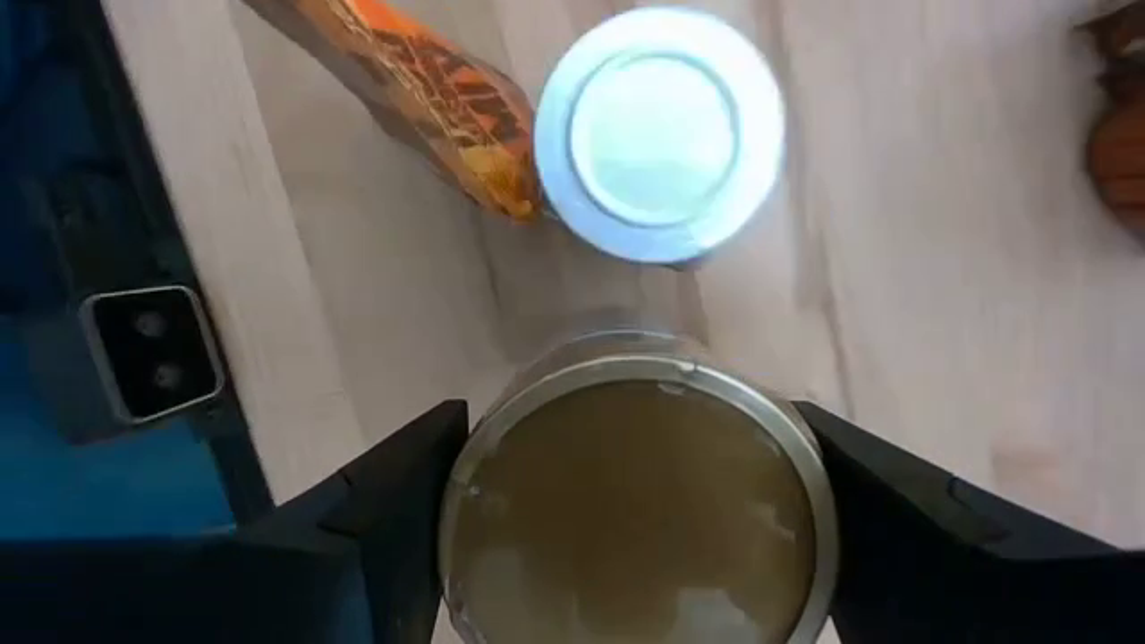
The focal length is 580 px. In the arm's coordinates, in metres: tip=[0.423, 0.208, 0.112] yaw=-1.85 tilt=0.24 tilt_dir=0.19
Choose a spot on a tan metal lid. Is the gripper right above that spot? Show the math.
Tan metal lid: pixel (637, 492)
Going straight down, the gripper lands at: (631, 424)
Error right in the image ≈ 0.001 m
Error up in the image ≈ -0.001 m
Image right, in the arm's axes = (cos(yaw), sin(yaw)) = (cos(-1.85), sin(-1.85)) = (-0.276, -0.961)
Image up, in the arm's axes = (-sin(yaw), cos(yaw)) = (0.961, -0.276)
Move = error right · image right + error up · image up = 0.001 · (-0.276, -0.961) + (-0.001) · (0.961, -0.276) = (-0.001, -0.001) m
Goal = tip + move = (0.423, 0.208) + (-0.001, -0.001) = (0.422, 0.207) m
Distance to move = √((-0.001)² + (-0.001)²) = 0.001 m
Lined up (within 0.02 m)? 0.001 < 0.02, so yes
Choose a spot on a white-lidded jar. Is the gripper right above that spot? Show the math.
White-lidded jar: pixel (661, 131)
Going straight down, the gripper lands at: (631, 424)
Error right in the image ≈ 0.004 m
Error up in the image ≈ 0.053 m
Image right, in the arm's axes = (cos(yaw), sin(yaw)) = (cos(-1.85), sin(-1.85)) = (-0.276, -0.961)
Image up, in the arm's axes = (-sin(yaw), cos(yaw)) = (0.961, -0.276)
Move = error right · image right + error up · image up = 0.004 · (-0.276, -0.961) + 0.053 · (0.961, -0.276) = (0.050, -0.018) m
Goal = tip + move = (0.423, 0.208) + (0.050, -0.018) = (0.473, 0.190) m
Distance to move = √(0.050² + (-0.018)²) = 0.053 m
Lined up (within 0.02 m)? 0.053 ≥ 0.02, so no
